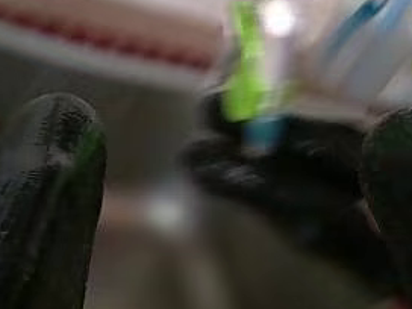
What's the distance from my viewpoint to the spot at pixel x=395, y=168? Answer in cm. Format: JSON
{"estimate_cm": 9.4}
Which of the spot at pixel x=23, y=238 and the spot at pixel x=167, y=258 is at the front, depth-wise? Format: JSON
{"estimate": "spot at pixel x=23, y=238"}
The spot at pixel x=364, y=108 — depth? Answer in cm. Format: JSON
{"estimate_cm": 49.0}
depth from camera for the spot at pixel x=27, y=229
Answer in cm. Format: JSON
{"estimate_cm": 6.4}
